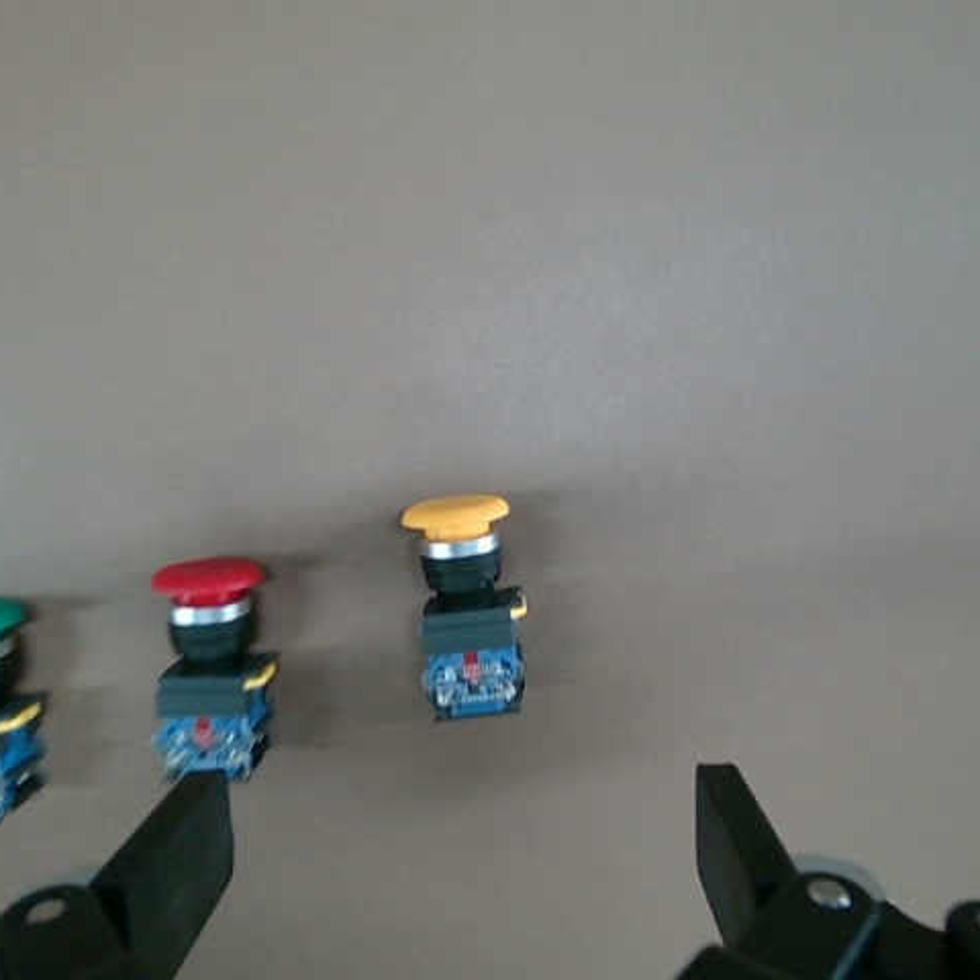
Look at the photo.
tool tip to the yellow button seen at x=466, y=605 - 5.2 in
